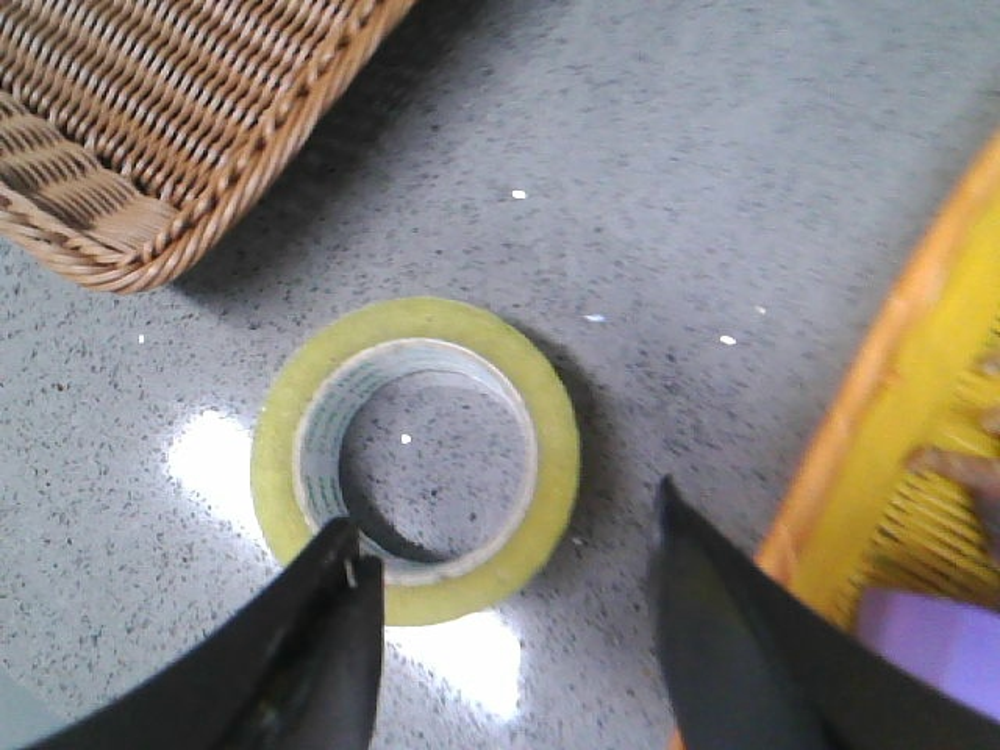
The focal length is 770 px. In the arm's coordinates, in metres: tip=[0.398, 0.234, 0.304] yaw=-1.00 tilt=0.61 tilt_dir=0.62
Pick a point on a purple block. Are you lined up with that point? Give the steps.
Purple block: pixel (939, 639)
Going straight down, the gripper lands at: (530, 559)
Error right in the picture ≈ 0.114 m
Error up in the picture ≈ -0.024 m
Picture right, in the arm's axes = (cos(yaw), sin(yaw)) = (cos(-1.00), sin(-1.00)) = (0.540, -0.841)
Picture up, in the arm's axes = (-sin(yaw), cos(yaw)) = (0.841, 0.540)
Move = error right × picture right + error up × picture up = 0.114 × (0.540, -0.841) + (-0.024) × (0.841, 0.540) = (0.041, -0.109) m
Goal = tip + move = (0.398, 0.234) + (0.041, -0.109) = (0.439, 0.125) m
Distance to move = √(0.041² + (-0.109)²) = 0.116 m
Lined up (within 0.02 m)? 0.116 ≥ 0.02, so no
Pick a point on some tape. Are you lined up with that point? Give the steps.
Tape: pixel (386, 342)
Going straight down, the gripper lands at: (530, 559)
Error right in the picture ≈ -0.047 m
Error up in the picture ≈ 0.073 m
Picture right, in the arm's axes = (cos(yaw), sin(yaw)) = (cos(-1.00), sin(-1.00)) = (0.540, -0.841)
Picture up, in the arm's axes = (-sin(yaw), cos(yaw)) = (0.841, 0.540)
Move = error right × picture right + error up × picture up = -0.047 × (0.540, -0.841) + 0.073 × (0.841, 0.540) = (0.036, 0.079) m
Goal = tip + move = (0.398, 0.234) + (0.036, 0.079) = (0.434, 0.313) m
Distance to move = √(0.036² + 0.079²) = 0.087 m
Lined up (within 0.02 m)? 0.087 ≥ 0.02, so no
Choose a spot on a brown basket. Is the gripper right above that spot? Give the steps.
Brown basket: pixel (153, 116)
Going straight down, the gripper lands at: (530, 559)
Error right in the picture ≈ -0.148 m
Error up in the picture ≈ 0.180 m
Picture right, in the arm's axes = (cos(yaw), sin(yaw)) = (cos(-1.00), sin(-1.00)) = (0.540, -0.841)
Picture up, in the arm's axes = (-sin(yaw), cos(yaw)) = (0.841, 0.540)
Move = error right × picture right + error up × picture up = -0.148 × (0.540, -0.841) + 0.180 × (0.841, 0.540) = (0.071, 0.222) m
Goal = tip + move = (0.398, 0.234) + (0.071, 0.222) = (0.469, 0.456) m
Distance to move = √(0.071² + 0.222²) = 0.233 m
Lined up (within 0.02 m)? 0.233 ≥ 0.02, so no
